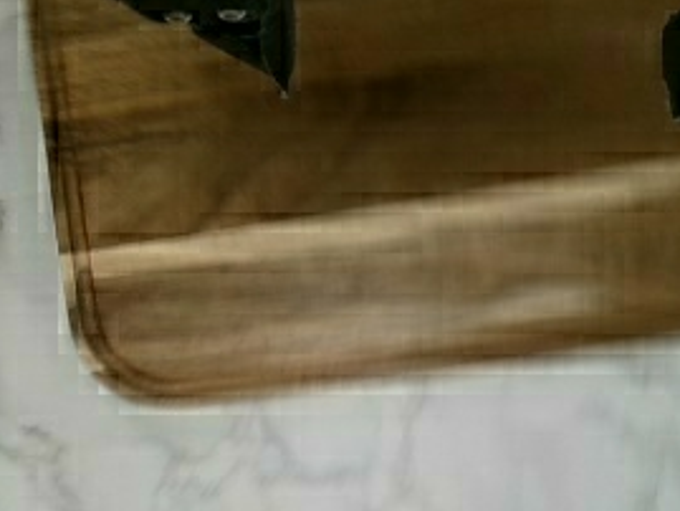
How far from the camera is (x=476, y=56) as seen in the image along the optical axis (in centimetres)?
42.7

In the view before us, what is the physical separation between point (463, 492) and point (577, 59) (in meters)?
0.242

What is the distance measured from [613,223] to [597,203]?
13mm

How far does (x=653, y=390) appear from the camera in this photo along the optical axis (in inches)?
16.98

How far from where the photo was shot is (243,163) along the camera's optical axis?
1.380ft

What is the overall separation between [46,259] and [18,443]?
0.330 feet

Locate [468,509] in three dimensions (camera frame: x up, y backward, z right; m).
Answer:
(-0.137, -0.424, 0.069)

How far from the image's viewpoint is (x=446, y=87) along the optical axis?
0.426m

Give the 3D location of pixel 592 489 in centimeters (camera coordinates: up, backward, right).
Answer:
(-12.6, -42.7, 13.6)

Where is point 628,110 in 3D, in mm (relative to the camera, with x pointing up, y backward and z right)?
(79, -426, 156)

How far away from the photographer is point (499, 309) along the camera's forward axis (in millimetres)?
419

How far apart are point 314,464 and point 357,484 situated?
1.00 inches

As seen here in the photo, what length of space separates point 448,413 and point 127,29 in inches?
10.77

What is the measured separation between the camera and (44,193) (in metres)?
0.431

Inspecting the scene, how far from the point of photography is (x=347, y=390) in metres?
0.425

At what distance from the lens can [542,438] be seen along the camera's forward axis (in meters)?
0.428

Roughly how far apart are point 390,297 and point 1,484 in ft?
0.760

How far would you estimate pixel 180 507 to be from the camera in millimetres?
419
